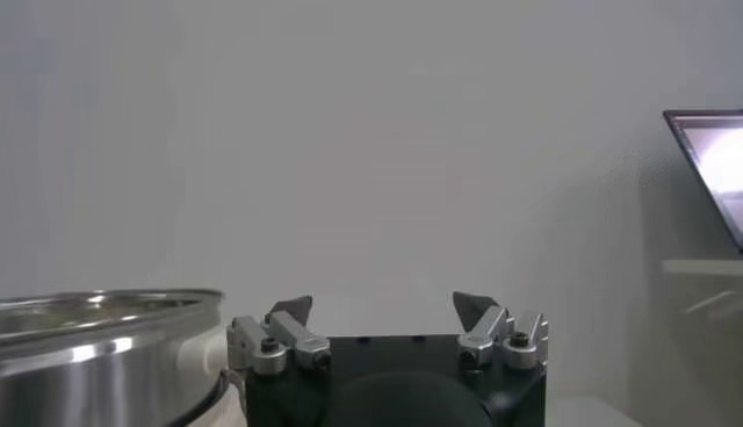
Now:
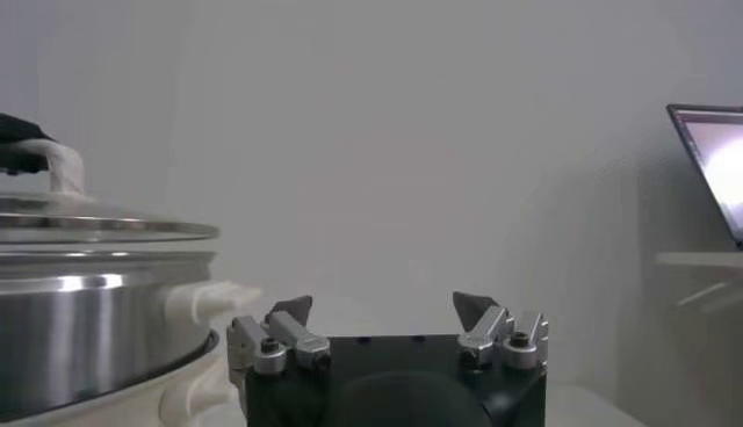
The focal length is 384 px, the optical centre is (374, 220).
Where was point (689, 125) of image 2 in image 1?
[687, 132]
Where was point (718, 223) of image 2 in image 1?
[721, 231]
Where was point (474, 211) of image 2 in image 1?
[476, 225]
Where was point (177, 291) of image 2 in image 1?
[188, 343]
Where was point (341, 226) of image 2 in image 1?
[344, 245]
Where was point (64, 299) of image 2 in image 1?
[76, 370]
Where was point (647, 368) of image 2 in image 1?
[655, 375]
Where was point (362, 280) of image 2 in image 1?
[367, 298]
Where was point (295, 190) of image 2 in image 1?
[297, 210]
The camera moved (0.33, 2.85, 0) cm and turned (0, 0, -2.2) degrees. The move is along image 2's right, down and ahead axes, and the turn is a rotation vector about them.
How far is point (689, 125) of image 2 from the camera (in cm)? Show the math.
Match in image 1: (687, 132)
Lens distortion: small
Corrected for the turn = (687, 132) rotated by (0, 0, 2.2) degrees = (690, 144)
Disparity in y = 144 - 125 = 19 px
Pixels from centre = 144 - 220 = -76 px
Depth = (focal length × move down - pixels from centre × move ahead) / disparity = (384 × 2.85 - (-76) × 0) / 19 = (1094.4 - 0) / 19 = 1094.4 / 19 = 57.6 cm
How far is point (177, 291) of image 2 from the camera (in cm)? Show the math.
Match in image 1: (188, 343)
Lens distortion: small
Corrected for the turn = (188, 343) rotated by (0, 0, 2.2) degrees = (183, 336)
Disparity in y = 336 - 291 = 45 px
Pixels from centre = 336 - 220 = 116 px
Depth = (focal length × move down - pixels from centre × move ahead) / disparity = (384 × 2.85 - 116 × 0) / 45 = (1094.4 - 0) / 45 = 1094.4 / 45 = 24.3 cm
